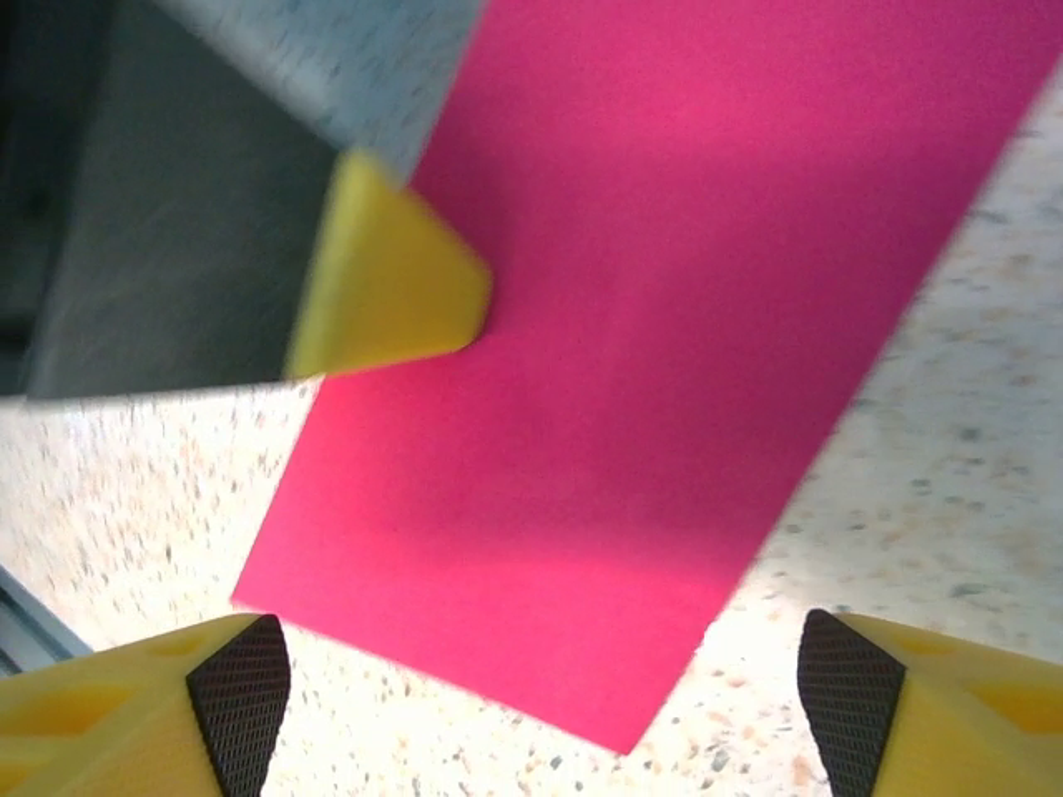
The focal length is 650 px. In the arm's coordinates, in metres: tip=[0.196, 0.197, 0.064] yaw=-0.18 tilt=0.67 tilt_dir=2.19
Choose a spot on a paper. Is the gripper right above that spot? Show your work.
Paper: pixel (710, 195)
Where the gripper would land: (668, 562)
Gap right in the image ≈ 0.010 m
Gap up in the image ≈ 0.077 m
Image right, in the arm's axes = (cos(yaw), sin(yaw)) = (cos(-0.18), sin(-0.18)) = (0.984, -0.179)
Image up, in the arm's axes = (-sin(yaw), cos(yaw)) = (0.179, 0.984)
Move = gap right × image right + gap up × image up = 0.010 × (0.984, -0.179) + 0.077 × (0.179, 0.984) = (0.024, 0.074) m
New position = tip + move = (0.196, 0.197) + (0.024, 0.074) = (0.220, 0.271) m
Distance to move = √(0.024² + 0.074²) = 0.078 m
Lined up (within 0.02 m)? 0.078 ≥ 0.02, so no
